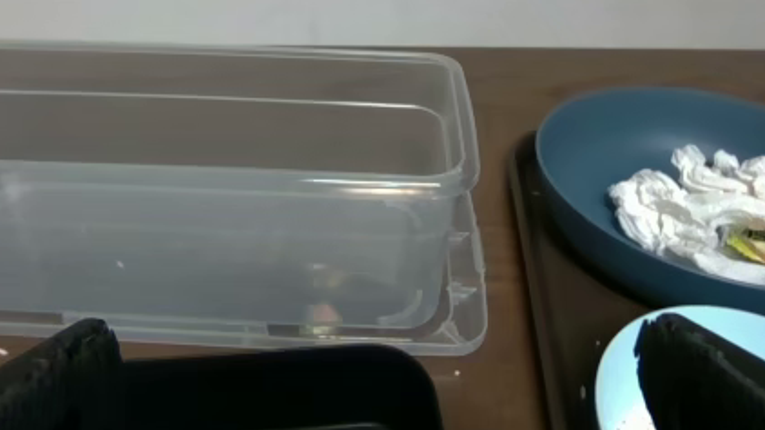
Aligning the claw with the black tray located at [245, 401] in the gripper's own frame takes 55 millimetres left and 139 millimetres down.
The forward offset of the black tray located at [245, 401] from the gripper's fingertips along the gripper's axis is 105 millimetres.
